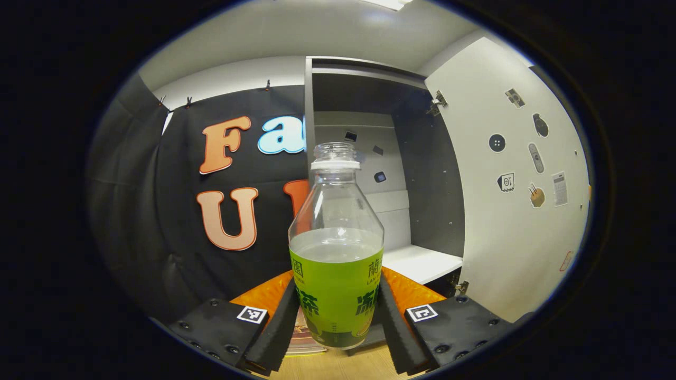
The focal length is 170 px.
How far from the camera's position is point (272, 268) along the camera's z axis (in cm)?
60.7

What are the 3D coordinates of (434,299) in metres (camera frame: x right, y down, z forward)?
(0.061, 0.077, 0.071)

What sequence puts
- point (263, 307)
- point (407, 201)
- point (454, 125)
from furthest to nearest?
point (407, 201) > point (454, 125) > point (263, 307)

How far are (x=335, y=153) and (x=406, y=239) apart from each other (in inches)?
23.16

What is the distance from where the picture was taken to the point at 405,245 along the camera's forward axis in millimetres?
575

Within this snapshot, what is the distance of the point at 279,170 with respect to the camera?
669mm

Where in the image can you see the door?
[520, 190]

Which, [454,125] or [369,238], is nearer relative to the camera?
[369,238]

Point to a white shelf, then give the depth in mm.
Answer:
(420,262), 394 mm

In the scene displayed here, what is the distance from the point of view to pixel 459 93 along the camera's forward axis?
0.280m

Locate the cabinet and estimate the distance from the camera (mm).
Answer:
(385, 174), 592 mm

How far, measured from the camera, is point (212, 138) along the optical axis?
0.634m

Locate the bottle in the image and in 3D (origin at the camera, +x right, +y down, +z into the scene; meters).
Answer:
(336,248), at (0.000, 0.036, 0.088)

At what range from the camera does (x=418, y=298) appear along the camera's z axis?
0.251ft

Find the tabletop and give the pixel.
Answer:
[338, 367]

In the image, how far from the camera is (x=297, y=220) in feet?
0.347

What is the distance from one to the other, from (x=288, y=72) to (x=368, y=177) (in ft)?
3.533

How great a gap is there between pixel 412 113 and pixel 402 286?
613 mm

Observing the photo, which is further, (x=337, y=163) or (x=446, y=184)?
(x=446, y=184)

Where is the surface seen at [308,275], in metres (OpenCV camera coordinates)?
(-0.017, 0.058, 0.089)

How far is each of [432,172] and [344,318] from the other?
501 mm

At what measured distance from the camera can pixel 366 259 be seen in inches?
3.52
